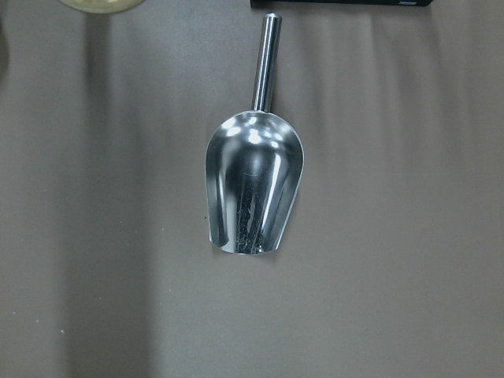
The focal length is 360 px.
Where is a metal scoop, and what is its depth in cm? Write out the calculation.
Pixel: (254, 151)
Opposite edges: (214, 133), (295, 133)
Apparent size = 295 - 214 = 81 px
Actual size: about 7.8 cm
Depth = focal length * actual size / apparent size = 360 * 7.8 / 81 = 34.7 cm
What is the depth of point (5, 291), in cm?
36.3
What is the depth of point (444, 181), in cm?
41.3
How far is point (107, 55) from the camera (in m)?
0.386
